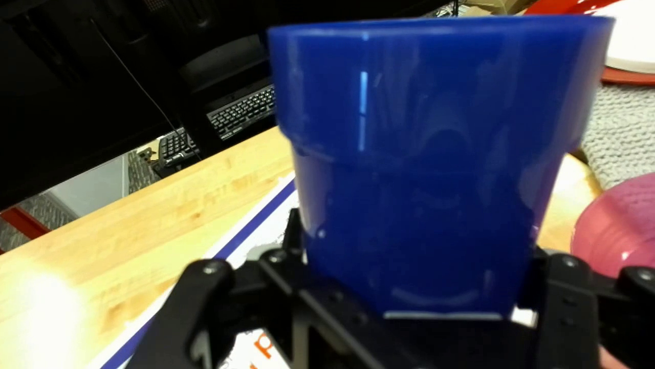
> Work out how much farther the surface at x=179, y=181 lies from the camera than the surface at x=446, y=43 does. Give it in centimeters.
43.3 centimetres.
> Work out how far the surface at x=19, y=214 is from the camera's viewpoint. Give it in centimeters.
128.8 centimetres.
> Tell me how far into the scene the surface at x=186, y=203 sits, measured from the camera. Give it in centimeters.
46.3 centimetres.
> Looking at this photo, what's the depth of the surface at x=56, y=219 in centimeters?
136.5 centimetres.
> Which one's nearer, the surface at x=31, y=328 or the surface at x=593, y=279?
The surface at x=593, y=279.
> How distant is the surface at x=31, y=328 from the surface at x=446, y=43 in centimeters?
50.4 centimetres.
